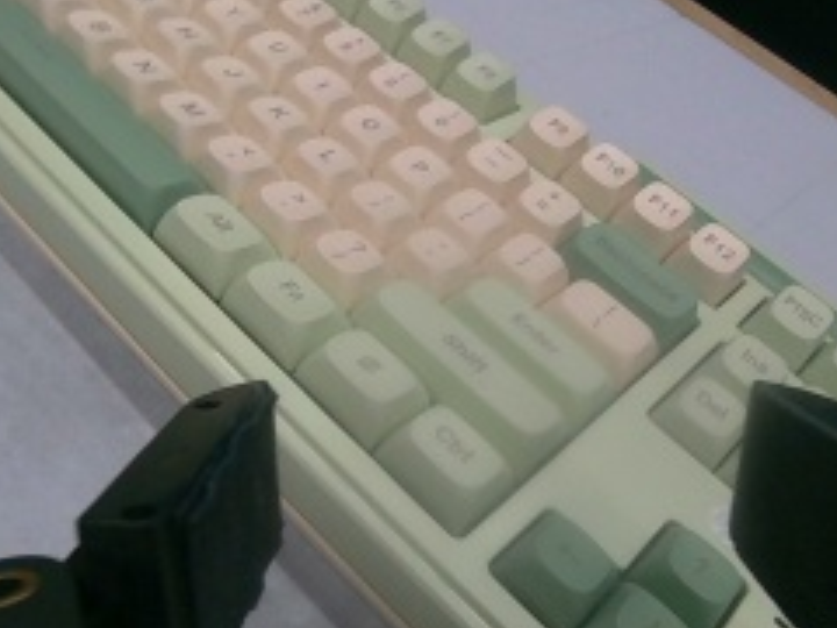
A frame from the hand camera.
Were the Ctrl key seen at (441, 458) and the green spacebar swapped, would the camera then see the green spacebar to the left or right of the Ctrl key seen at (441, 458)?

right

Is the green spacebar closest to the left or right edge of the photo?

left

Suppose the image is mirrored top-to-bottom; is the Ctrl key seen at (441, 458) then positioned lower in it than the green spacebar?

no

